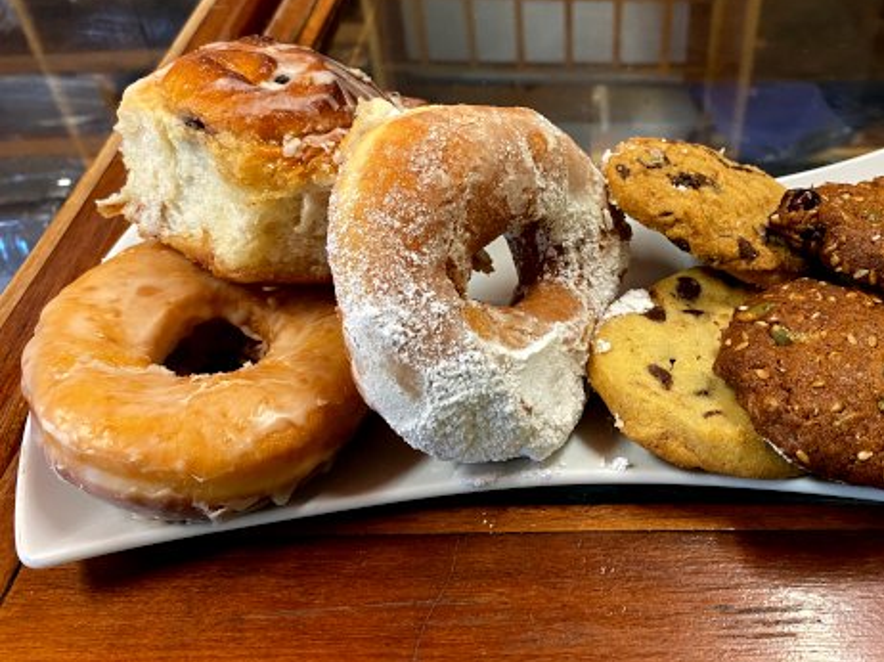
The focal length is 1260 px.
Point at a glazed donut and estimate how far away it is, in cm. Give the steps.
Location: (431, 263)
Opposite edges: (450, 106), (492, 458)
Size in pixels = sqrt((492 - 450)^2 + (458 - 106)^2) = 354 px
Physical size: about 9.6 cm
Depth = focal length * physical size / size in pixels = 1260 * 9.6 / 354 = 34.2 cm
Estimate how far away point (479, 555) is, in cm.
35.2
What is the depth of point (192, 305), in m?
0.383
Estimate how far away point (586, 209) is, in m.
0.384
